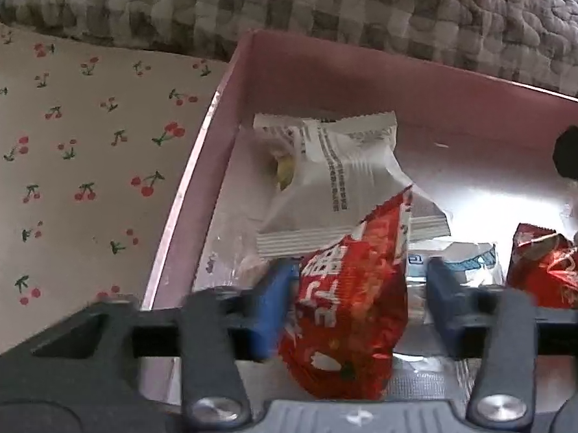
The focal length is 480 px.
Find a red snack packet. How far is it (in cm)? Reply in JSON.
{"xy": [348, 316], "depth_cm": 12.0}
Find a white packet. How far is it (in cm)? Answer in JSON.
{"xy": [345, 164], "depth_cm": 19.3}
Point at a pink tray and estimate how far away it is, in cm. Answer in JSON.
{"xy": [475, 138], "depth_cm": 28.9}
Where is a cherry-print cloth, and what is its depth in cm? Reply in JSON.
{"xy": [10, 181], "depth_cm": 19.5}
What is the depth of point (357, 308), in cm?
12.0
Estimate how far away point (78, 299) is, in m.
0.17
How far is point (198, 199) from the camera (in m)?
0.18
